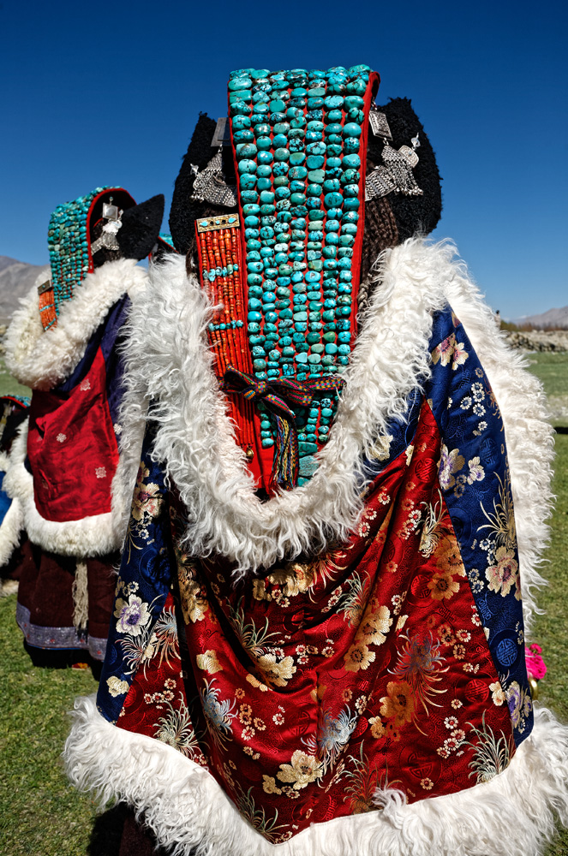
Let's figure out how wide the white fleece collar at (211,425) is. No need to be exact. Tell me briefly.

Roughly 44 centimeters.

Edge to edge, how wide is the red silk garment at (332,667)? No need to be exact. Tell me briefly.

The red silk garment at (332,667): about 49 centimeters.

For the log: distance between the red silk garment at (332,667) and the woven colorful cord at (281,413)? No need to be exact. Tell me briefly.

approx 34 centimeters

